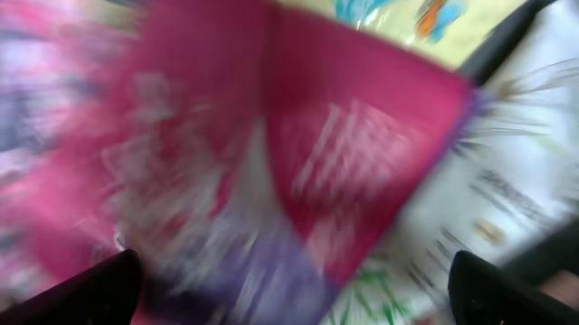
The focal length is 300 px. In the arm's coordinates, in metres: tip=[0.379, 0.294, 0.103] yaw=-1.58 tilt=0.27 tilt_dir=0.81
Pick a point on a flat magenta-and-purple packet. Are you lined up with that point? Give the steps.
Flat magenta-and-purple packet: at (271, 181)
Where the gripper would land: (300, 232)
Gap right in the picture ≈ -0.013 m
Gap up in the picture ≈ 0.019 m
Picture right, in the arm's axes = (cos(yaw), sin(yaw)) = (cos(-1.58), sin(-1.58)) = (-0.009, -1.000)
Picture up, in the arm's axes = (-sin(yaw), cos(yaw)) = (1.000, -0.009)
Move = gap right × picture right + gap up × picture up = -0.013 × (-0.009, -1.000) + 0.019 × (1.000, -0.009) = (0.019, 0.013) m
Target = tip + move = (0.379, 0.294) + (0.019, 0.013) = (0.398, 0.307) m
Distance to move = √(0.019² + 0.013²) = 0.023 m
Lined up (within 0.02 m)? 0.023 ≥ 0.02, so no
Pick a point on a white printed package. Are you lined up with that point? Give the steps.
White printed package: at (507, 199)
Where the gripper would land: (300, 232)
Gap right in the picture ≈ 0.082 m
Gap up in the picture ≈ 0.013 m
Picture right, in the arm's axes = (cos(yaw), sin(yaw)) = (cos(-1.58), sin(-1.58)) = (-0.009, -1.000)
Picture up, in the arm's axes = (-sin(yaw), cos(yaw)) = (1.000, -0.009)
Move = gap right × picture right + gap up × picture up = 0.082 × (-0.009, -1.000) + 0.013 × (1.000, -0.009) = (0.012, -0.082) m
Target = tip + move = (0.379, 0.294) + (0.012, -0.082) = (0.391, 0.212) m
Distance to move = √(0.012² + (-0.082)²) = 0.083 m
Lined up (within 0.02 m)? 0.083 ≥ 0.02, so no
